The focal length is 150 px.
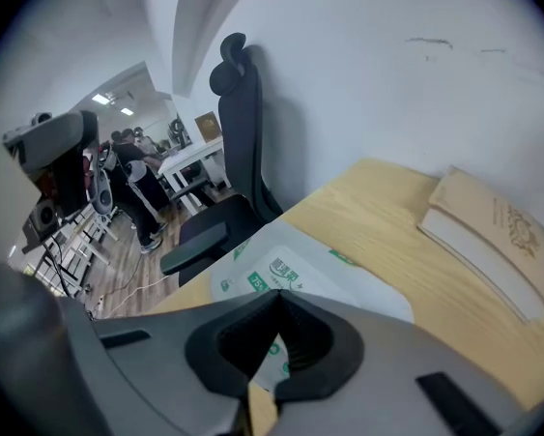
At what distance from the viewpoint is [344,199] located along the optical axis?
23.2cm

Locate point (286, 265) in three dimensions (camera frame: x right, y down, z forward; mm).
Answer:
(13, 44, 132)

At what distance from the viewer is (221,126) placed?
706mm

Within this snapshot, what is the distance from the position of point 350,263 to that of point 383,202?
0.154 meters

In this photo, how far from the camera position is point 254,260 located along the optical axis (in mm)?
150

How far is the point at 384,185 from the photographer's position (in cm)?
22.5

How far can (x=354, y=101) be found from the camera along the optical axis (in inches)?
9.99

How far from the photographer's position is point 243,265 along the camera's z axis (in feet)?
0.499

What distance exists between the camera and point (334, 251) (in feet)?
0.429

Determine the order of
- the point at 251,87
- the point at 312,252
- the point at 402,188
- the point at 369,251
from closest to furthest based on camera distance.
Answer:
the point at 312,252 → the point at 369,251 → the point at 402,188 → the point at 251,87

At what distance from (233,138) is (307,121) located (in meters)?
0.324

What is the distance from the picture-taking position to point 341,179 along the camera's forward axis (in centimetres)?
27.5

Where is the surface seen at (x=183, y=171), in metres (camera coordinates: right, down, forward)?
(-1.312, -0.681, 1.949)

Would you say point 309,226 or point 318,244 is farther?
point 309,226

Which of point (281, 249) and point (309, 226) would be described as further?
point (309, 226)

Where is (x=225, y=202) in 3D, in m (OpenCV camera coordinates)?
(-0.293, -0.098, 0.905)

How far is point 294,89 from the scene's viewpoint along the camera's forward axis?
36.2 centimetres

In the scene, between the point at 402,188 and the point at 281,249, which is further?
the point at 402,188

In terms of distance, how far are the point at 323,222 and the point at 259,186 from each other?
0.346 meters

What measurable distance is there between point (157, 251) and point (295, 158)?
1.969 metres

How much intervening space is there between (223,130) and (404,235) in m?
0.840

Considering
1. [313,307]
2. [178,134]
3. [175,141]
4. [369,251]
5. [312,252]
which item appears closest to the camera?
[313,307]

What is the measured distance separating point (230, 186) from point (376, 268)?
2.179m
